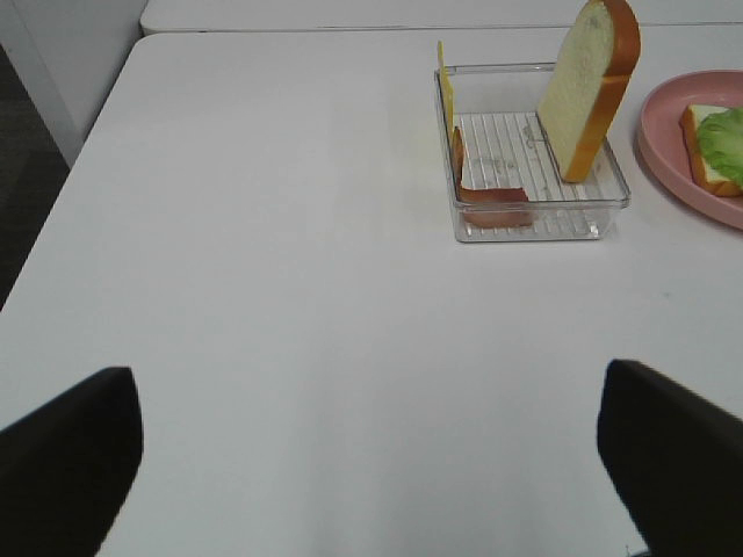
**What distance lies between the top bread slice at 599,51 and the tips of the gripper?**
41.8 centimetres

